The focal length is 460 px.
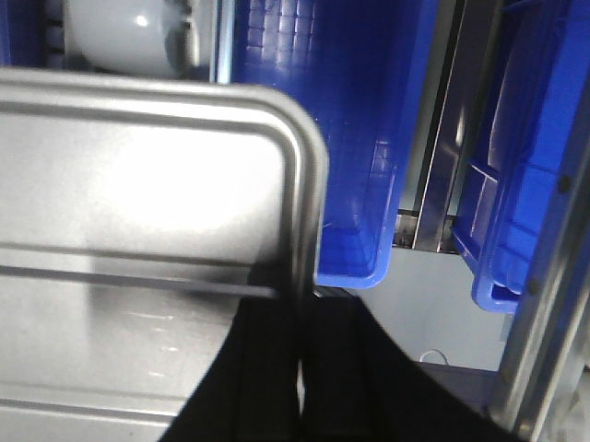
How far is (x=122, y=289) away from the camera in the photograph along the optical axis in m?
0.13

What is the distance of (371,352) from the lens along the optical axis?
9.0 cm

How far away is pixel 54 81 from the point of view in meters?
0.11

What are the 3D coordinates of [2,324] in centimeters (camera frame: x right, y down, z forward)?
(-8.6, 3.6, 13.6)

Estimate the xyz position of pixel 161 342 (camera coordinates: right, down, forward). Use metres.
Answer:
(-0.039, 0.041, 0.134)

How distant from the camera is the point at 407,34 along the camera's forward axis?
480 millimetres

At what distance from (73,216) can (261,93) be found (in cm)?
6.2

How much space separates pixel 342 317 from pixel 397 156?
38.8 cm

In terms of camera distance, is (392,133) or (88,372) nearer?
(88,372)

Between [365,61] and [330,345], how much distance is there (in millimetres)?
560

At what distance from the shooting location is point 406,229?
0.66m

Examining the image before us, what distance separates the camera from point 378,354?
90mm

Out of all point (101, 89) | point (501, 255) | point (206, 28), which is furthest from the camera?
point (501, 255)

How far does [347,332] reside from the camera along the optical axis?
0.326 feet

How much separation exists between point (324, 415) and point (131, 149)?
0.08 m

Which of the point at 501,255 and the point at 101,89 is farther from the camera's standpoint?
the point at 501,255

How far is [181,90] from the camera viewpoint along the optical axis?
0.366ft

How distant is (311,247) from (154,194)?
4.4 centimetres

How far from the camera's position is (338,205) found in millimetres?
649

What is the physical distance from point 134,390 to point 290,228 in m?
0.07

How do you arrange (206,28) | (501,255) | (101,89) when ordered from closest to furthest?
1. (101,89)
2. (206,28)
3. (501,255)

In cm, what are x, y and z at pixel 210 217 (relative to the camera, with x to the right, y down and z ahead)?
(-2.2, 0.4, 12.2)

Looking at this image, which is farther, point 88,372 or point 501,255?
point 501,255
